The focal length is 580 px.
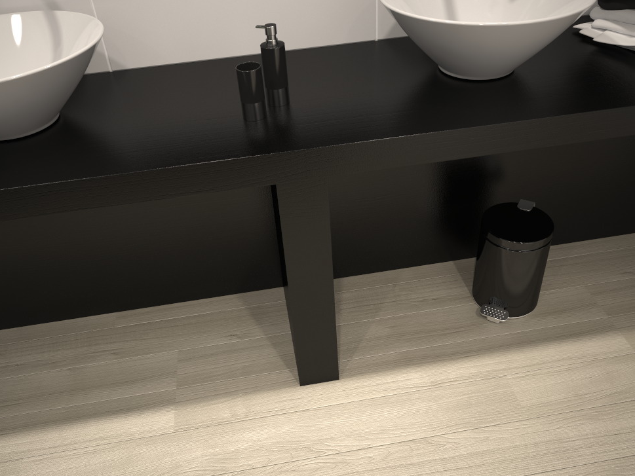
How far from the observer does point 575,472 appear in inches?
62.4

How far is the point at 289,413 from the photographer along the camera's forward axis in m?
1.78

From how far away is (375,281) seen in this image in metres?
2.21

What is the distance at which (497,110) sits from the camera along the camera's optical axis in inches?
56.5

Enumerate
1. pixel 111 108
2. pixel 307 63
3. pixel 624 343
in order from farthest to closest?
pixel 624 343
pixel 307 63
pixel 111 108

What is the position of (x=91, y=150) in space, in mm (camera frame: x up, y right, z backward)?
(211, -548, -1394)

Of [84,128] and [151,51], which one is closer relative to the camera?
[84,128]

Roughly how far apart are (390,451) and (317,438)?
0.21 meters

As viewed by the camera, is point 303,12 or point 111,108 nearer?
point 111,108

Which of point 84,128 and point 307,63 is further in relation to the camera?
point 307,63

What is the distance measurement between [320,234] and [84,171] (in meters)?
0.59

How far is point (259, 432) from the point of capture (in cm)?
173

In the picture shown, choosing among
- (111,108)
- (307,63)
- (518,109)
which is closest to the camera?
(518,109)

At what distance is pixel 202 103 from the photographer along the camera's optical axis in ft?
5.16

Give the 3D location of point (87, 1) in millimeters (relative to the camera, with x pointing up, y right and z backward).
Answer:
(694, -675, -1672)

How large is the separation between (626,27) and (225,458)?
1706 mm

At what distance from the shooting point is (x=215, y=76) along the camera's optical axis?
1721 mm

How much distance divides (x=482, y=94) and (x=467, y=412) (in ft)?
3.03

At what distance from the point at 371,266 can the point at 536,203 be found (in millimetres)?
657

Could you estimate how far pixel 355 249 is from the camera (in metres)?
2.17

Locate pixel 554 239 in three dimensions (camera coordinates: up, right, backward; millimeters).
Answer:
(-7, 935, -2303)

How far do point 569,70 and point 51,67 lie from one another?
1336 mm

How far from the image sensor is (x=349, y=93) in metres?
1.56
